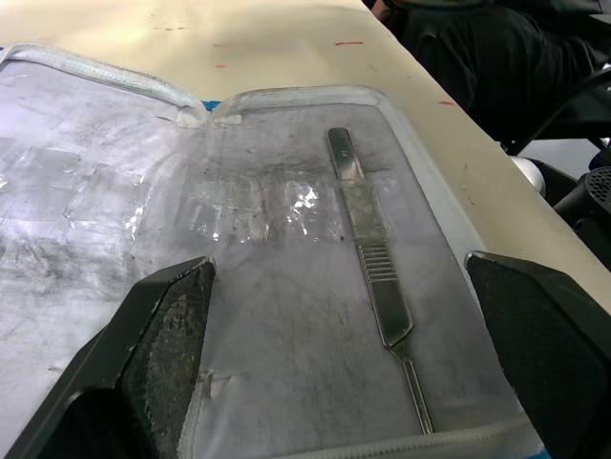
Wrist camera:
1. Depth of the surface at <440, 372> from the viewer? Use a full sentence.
The camera sees the surface at <440, 372> at a depth of 3 in.
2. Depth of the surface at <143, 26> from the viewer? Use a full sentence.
The camera sees the surface at <143, 26> at a depth of 10 in.
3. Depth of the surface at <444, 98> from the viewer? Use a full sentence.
The camera sees the surface at <444, 98> at a depth of 8 in.
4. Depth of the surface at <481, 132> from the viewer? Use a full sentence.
The camera sees the surface at <481, 132> at a depth of 7 in.
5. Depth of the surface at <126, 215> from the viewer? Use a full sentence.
The camera sees the surface at <126, 215> at a depth of 4 in.
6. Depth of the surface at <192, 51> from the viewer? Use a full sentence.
The camera sees the surface at <192, 51> at a depth of 9 in.
